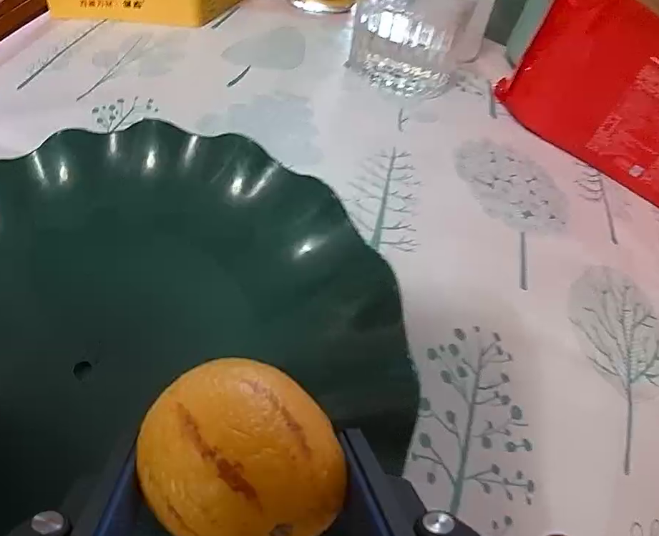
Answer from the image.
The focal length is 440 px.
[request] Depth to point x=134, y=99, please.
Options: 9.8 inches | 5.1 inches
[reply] 9.8 inches
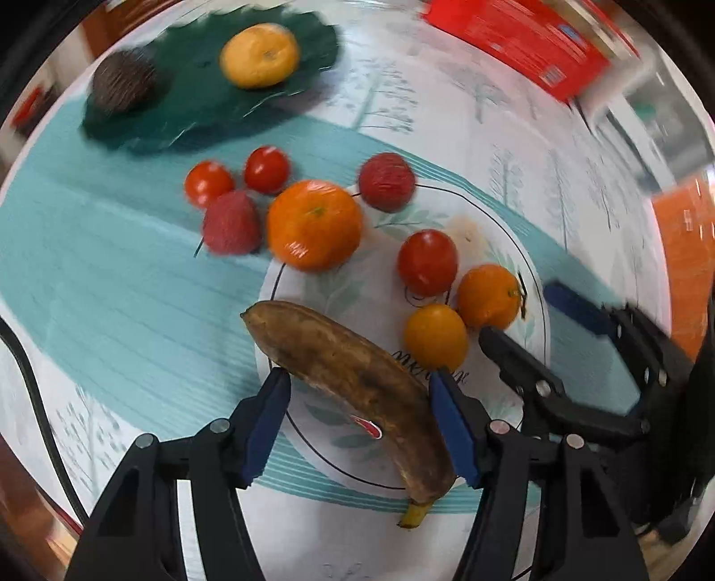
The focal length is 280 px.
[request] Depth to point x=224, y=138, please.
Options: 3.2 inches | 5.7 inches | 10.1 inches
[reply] 5.7 inches
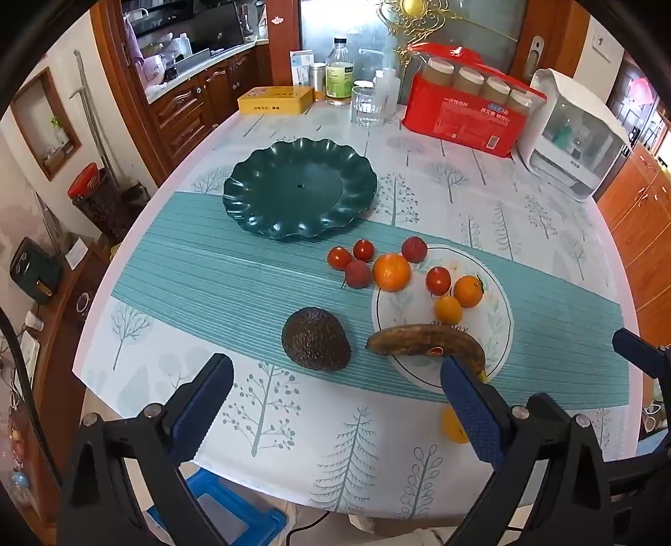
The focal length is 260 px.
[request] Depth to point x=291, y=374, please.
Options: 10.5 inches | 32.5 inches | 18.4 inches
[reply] 10.5 inches
